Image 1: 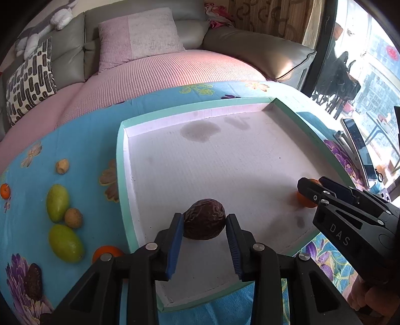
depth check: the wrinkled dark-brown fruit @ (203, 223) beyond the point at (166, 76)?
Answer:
No.
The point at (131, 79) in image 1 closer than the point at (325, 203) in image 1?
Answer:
No.
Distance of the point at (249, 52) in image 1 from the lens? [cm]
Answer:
52.0 cm.
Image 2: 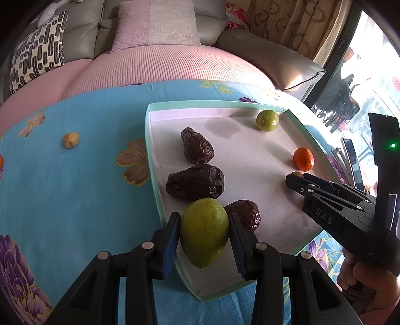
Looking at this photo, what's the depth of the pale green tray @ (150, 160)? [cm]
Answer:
14.1 cm.
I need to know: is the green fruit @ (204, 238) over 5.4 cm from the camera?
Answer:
Yes.
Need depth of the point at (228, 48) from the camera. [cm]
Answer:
61.1 cm.
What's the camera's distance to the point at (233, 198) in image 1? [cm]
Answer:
16.3 cm.
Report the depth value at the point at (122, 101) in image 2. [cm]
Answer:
22.2 cm.
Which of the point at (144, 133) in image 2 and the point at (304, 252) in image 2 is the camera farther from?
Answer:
The point at (144, 133) in image 2.
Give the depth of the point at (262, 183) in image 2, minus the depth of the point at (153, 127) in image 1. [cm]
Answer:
-3.8 cm.
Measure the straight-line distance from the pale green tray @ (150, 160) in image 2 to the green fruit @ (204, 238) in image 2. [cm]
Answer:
8.8 cm.
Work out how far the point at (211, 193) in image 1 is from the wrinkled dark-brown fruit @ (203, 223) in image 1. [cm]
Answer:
5.4 cm.
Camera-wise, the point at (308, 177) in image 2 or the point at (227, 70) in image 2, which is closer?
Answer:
The point at (308, 177) in image 2.
